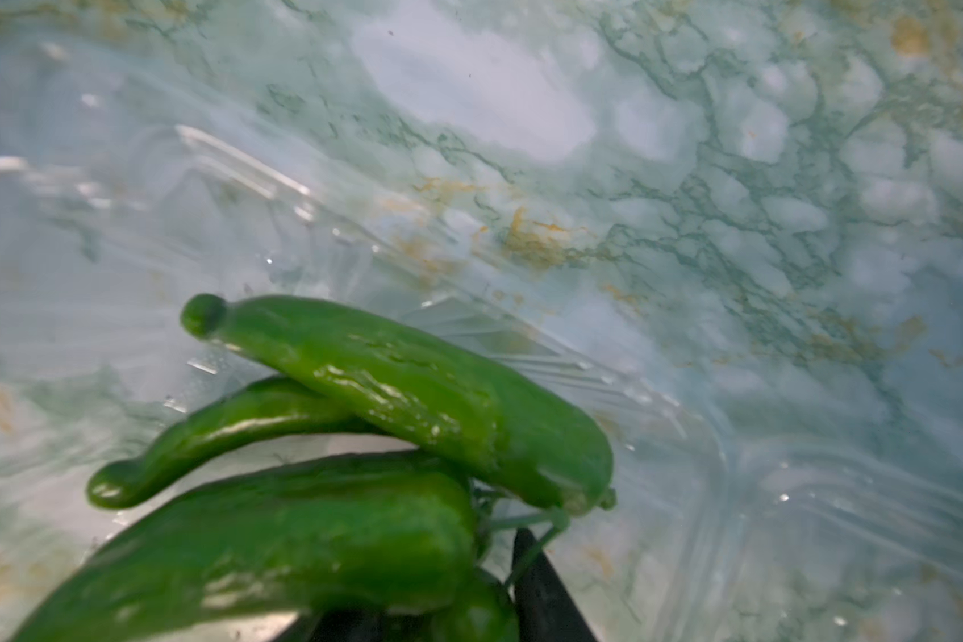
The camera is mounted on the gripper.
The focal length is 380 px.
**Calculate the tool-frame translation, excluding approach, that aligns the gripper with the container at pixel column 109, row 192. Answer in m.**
Left: 0.108 m, up: 0.071 m

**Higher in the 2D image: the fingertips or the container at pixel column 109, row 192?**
The container at pixel column 109, row 192

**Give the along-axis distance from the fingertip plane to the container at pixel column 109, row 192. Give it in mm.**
Approx. 66 mm

